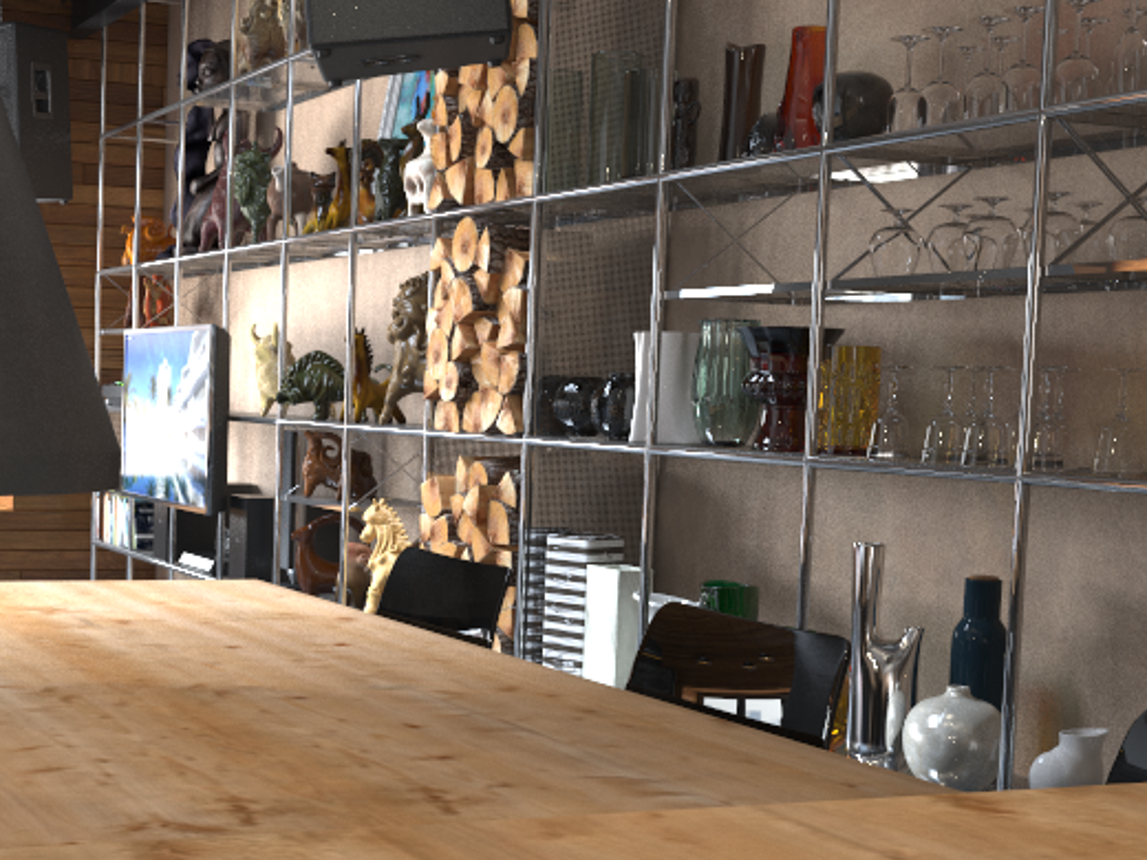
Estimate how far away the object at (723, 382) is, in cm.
407.4
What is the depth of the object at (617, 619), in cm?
446.1
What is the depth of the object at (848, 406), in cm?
371.6
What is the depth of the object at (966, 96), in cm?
358.5
